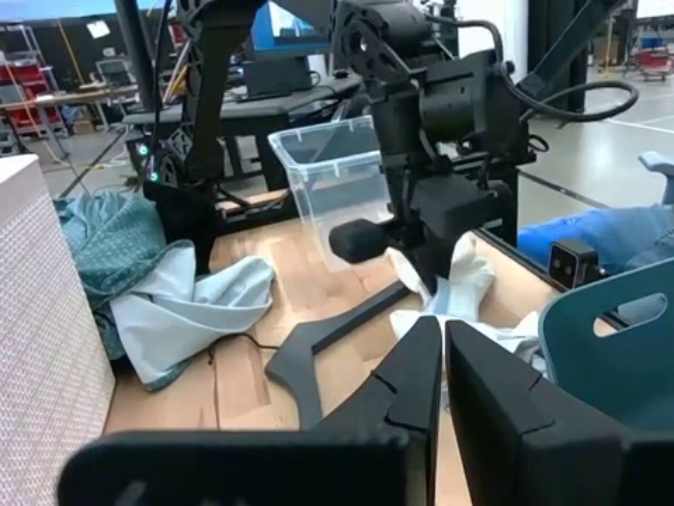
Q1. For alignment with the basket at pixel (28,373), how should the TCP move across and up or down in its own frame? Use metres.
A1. left 0.234, down 0.103

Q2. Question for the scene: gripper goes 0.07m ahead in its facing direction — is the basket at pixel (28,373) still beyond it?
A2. yes

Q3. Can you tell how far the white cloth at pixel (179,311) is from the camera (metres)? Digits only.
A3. 0.449

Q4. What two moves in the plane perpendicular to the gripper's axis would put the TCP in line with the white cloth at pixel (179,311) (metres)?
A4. left 0.230, down 0.149

